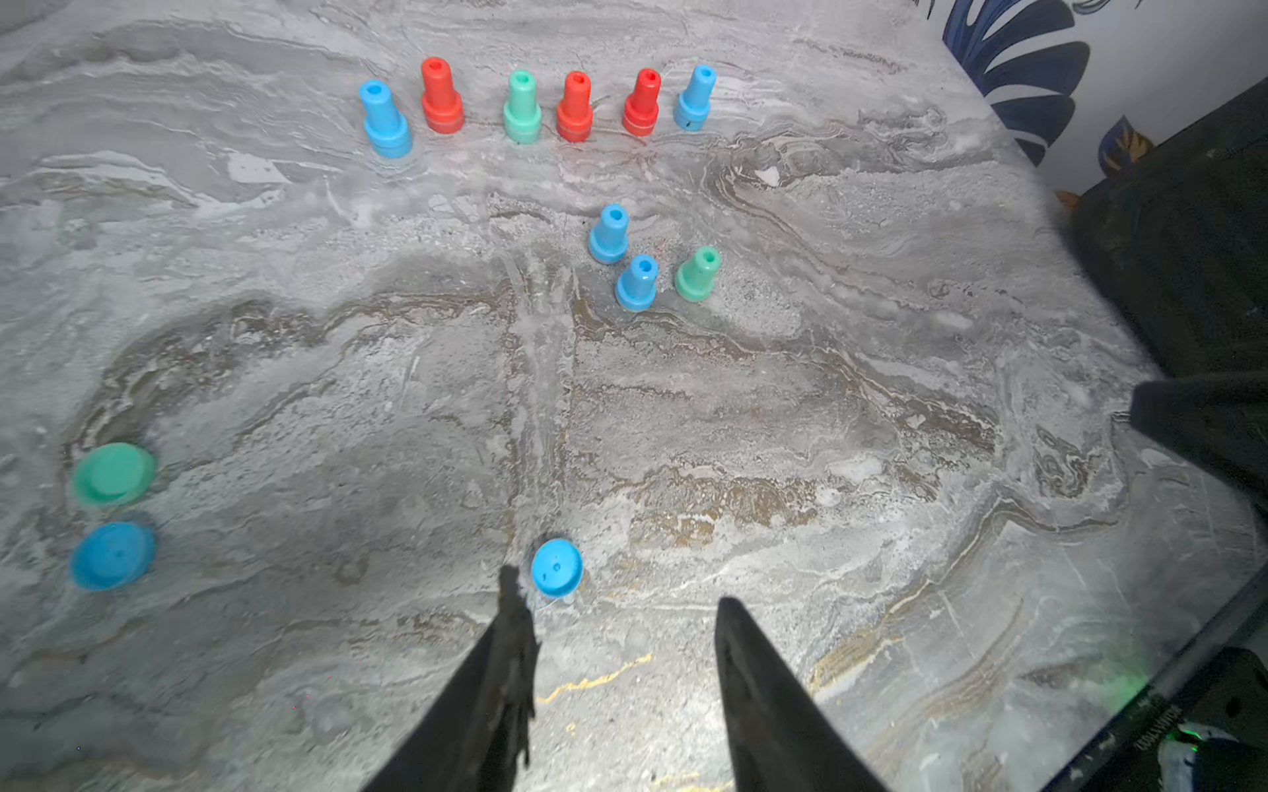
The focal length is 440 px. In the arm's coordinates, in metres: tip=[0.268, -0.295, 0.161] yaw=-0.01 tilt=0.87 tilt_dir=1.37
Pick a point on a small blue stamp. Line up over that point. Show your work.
Small blue stamp: pixel (556, 567)
Going straight down, the gripper lands at: (562, 588)
Gap right in the image ≈ -0.003 m
Gap up in the image ≈ 0.010 m
Image right, in the arm's axes = (cos(yaw), sin(yaw)) = (cos(-0.01), sin(-0.01)) = (1.000, -0.010)
Image up, in the arm's axes = (-sin(yaw), cos(yaw)) = (0.010, 1.000)
Move = gap right × image right + gap up × image up = -0.003 × (1.000, -0.010) + 0.010 × (0.010, 1.000) = (-0.003, 0.010) m
Goal = tip + move = (0.268, -0.295) + (-0.003, 0.010) = (0.265, -0.285) m
Length of the move = √((-0.003)² + 0.010²) = 0.010 m
Lined up already (within 0.02 m)? 0.010 < 0.02, so yes
